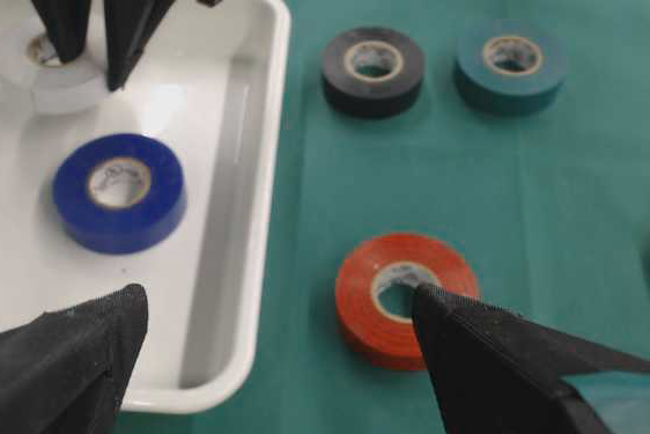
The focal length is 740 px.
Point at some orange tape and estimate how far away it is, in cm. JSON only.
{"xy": [410, 259], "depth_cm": 39.6}
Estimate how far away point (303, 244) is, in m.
0.424
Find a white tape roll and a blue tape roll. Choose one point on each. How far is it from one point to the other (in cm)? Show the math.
White tape roll: pixel (69, 87), depth ≈ 41.8 cm
Blue tape roll: pixel (119, 190), depth ≈ 44.1 cm
Offset across the image ≈ 6.1 cm
Depth offset = 44.1 - 41.8 = 2.3 cm
Straight-line distance = sqrt(offset across the image^2 + depth offset^2) = sqrt(6.1^2 + 2.3^2) = 6.5 cm
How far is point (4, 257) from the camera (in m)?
0.425
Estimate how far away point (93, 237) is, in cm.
40.9
